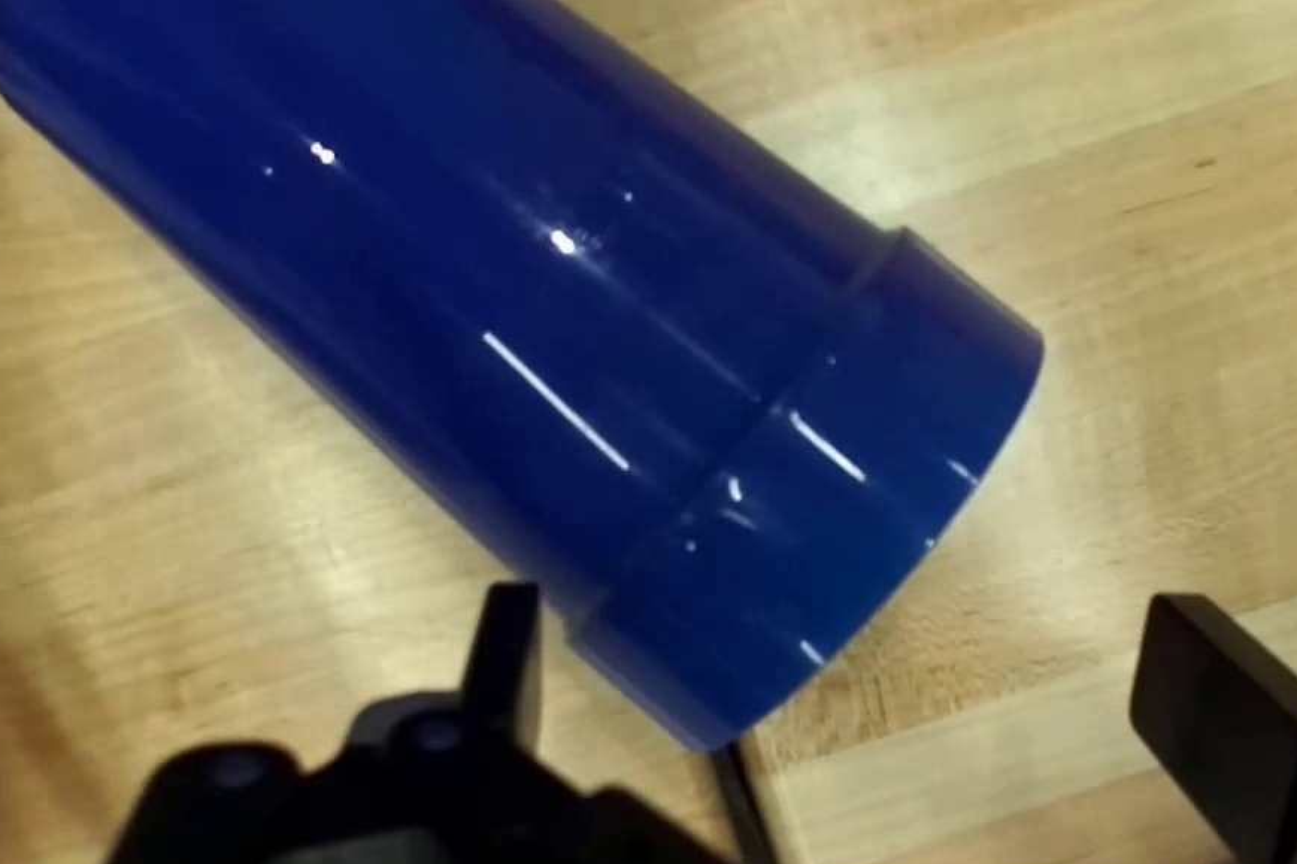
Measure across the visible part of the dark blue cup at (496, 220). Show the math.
Actual size ≈ 7.1 cm
Edges: (335, 404), (638, 59)
Apparent size = √((638 - 335)² + (404 - 59)²) = 459 px
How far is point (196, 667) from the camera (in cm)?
22.9
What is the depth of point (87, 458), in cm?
22.3
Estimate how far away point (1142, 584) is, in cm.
23.6
